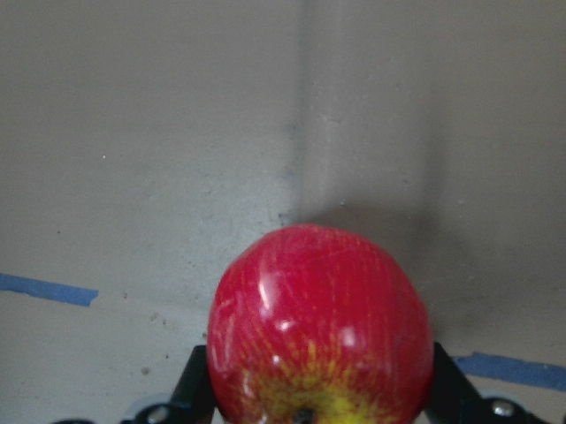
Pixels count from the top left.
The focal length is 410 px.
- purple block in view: N
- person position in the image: Not visible
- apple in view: Y
